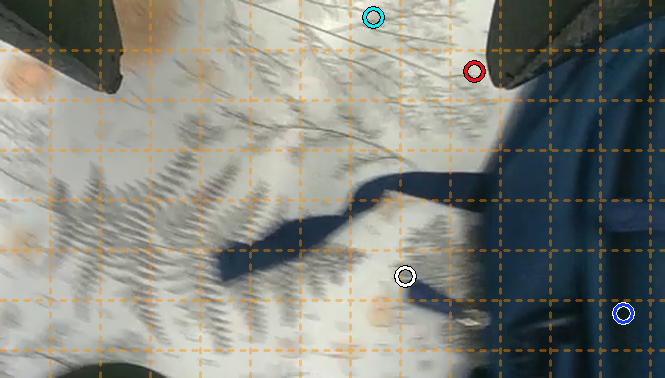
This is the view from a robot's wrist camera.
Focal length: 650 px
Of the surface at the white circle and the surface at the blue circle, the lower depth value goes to the surface at the blue circle.
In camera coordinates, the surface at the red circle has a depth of 12.8 inches.
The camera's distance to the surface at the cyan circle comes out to 12.3 inches.
